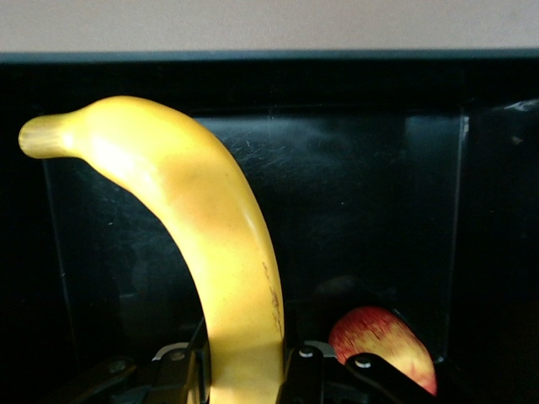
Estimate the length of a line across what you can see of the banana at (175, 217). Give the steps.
Real span ~ 12.3 cm
Opposite edges: (91, 104), (282, 360)
Span in pixels = sqrt((282 - 91)**2 + (360 - 104)**2) = 319 px
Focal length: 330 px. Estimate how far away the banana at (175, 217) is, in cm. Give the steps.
Depth = focal length * real span / span in pixels = 330 * 12.3 / 319 = 12.7 cm
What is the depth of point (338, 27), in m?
0.224
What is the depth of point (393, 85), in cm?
17.9
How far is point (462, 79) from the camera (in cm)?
16.9
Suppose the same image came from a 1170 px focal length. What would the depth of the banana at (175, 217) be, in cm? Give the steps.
Depth = focal length * real span / span in pixels = 1170 * 12.3 / 319 = 45.1 cm
